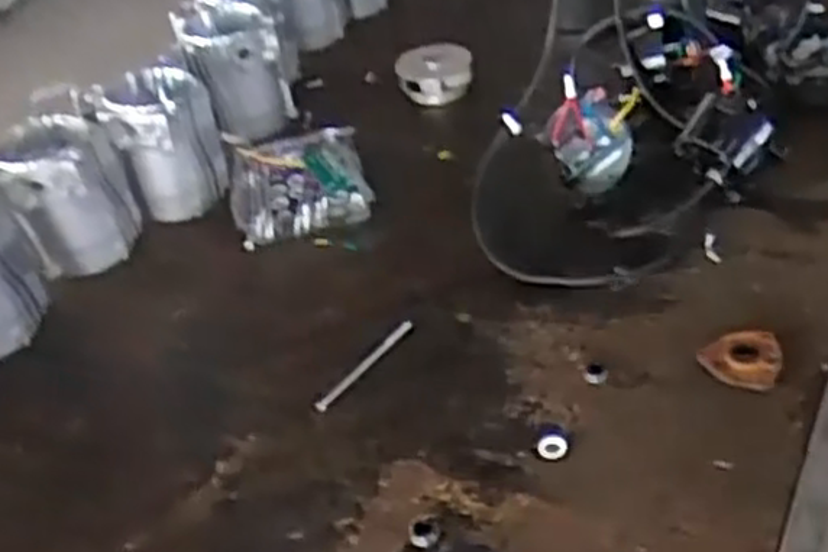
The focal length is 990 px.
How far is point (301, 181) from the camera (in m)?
1.088
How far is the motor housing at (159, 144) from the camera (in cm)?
108.9
